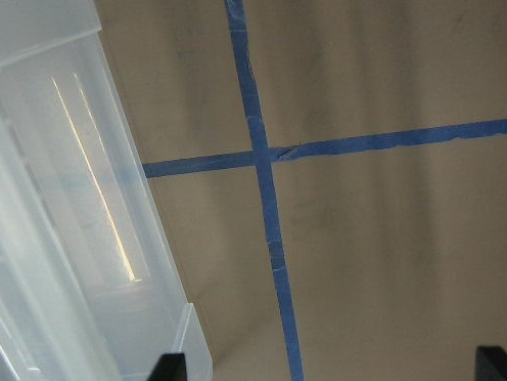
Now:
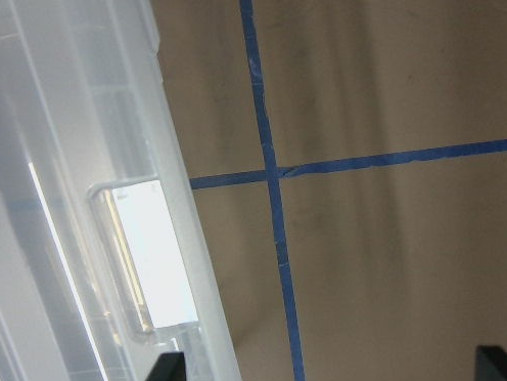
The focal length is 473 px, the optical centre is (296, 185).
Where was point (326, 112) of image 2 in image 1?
[337, 71]
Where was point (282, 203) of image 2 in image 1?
[276, 194]
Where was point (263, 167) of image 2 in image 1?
[249, 147]
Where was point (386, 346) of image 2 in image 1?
[407, 361]
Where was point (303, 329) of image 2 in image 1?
[304, 342]
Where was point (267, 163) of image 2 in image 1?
[255, 142]
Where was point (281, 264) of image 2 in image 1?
[276, 269]
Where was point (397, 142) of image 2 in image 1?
[435, 114]
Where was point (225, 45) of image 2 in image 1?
out of view
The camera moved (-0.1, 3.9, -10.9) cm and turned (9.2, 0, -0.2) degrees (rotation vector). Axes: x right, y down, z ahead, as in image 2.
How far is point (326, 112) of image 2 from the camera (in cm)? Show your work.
Match in image 1: (337, 71)
Lens distortion: small
Without the rotation = (337, 71) rotated by (-9.2, 0, 0.2) degrees = (336, 149)
Parallax in y = 149 − 112 = 37 px
Pixels from centre = 149 − 185 = -36 px
Depth = (focal length × move down − pixels from centre × move ahead) / parallax = (473 × 3.9 − (-36) × (-10.9)) / 37 = (1844.7 − 392.4) / 37 = 1452.3 / 37 = 39.3 cm
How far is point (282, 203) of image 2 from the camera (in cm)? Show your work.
Match in image 1: (276, 194)
Lens distortion: small
Without the rotation = (276, 194) rotated by (-9.2, 0, 0.2) degrees = (276, 271)
Parallax in y = 271 − 203 = 68 px
Pixels from centre = 271 − 185 = 86 px
Depth = (focal length × move down − pixels from centre × move ahead) / parallax = (473 × 3.9 − 86 × (-10.9)) / 68 = (1844.7 − (-937.4)) / 68 = 2782.1 / 68 = 40.9 cm
